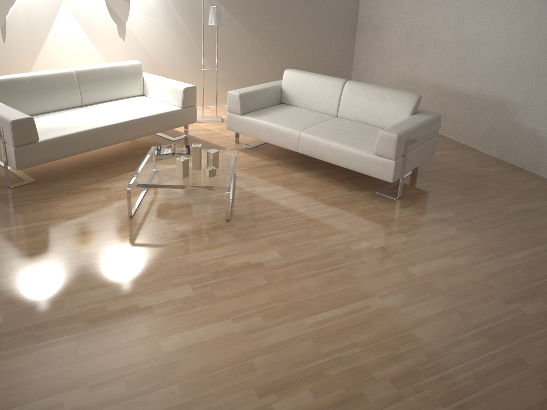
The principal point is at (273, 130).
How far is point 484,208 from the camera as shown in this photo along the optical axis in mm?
3663

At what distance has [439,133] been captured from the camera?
17.9 ft

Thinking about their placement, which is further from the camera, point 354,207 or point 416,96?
point 416,96

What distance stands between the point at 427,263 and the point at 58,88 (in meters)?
3.38

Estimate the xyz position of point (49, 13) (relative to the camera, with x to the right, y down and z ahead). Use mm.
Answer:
(-2346, -1227, 4896)

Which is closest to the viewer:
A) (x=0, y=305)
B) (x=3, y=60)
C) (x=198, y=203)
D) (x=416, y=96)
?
(x=0, y=305)

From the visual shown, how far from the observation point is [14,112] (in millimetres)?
3482

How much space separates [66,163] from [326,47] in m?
3.81

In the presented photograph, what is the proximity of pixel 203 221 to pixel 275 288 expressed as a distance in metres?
0.86

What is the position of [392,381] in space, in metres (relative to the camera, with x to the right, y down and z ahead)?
(0.52, 1.09, 2.03)

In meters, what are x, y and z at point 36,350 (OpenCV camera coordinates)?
(-1.06, 0.99, 2.10)

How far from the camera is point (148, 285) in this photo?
2.57 metres

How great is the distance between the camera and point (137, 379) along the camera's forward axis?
1975 mm

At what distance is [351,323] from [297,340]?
0.31 metres

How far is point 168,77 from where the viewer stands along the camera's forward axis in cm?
566

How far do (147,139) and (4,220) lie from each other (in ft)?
5.86

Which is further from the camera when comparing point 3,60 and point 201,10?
point 201,10

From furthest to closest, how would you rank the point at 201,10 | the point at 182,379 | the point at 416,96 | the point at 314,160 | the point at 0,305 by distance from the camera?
the point at 201,10, the point at 314,160, the point at 416,96, the point at 0,305, the point at 182,379

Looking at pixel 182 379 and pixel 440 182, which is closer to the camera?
pixel 182 379

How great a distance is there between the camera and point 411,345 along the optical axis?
2242mm

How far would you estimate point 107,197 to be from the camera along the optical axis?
3.52 metres

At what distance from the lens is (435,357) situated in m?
2.18

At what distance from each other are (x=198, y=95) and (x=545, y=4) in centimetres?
385
